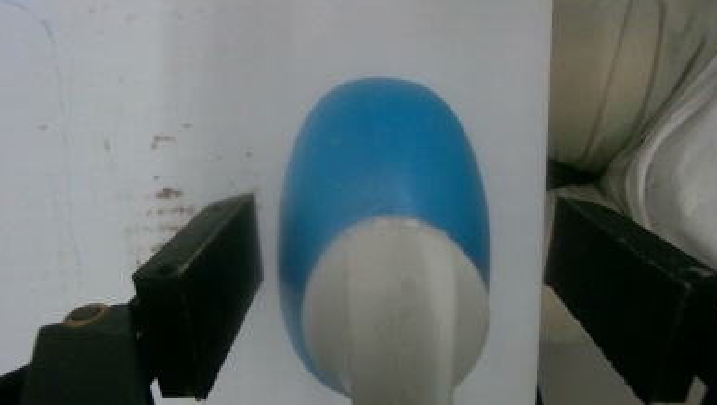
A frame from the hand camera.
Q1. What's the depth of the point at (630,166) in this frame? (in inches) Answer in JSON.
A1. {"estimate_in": 14.2}

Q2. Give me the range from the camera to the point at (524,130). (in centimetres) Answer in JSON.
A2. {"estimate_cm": 24.9}

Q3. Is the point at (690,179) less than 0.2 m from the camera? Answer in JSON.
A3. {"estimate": false}

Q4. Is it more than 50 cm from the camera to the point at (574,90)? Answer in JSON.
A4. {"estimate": false}

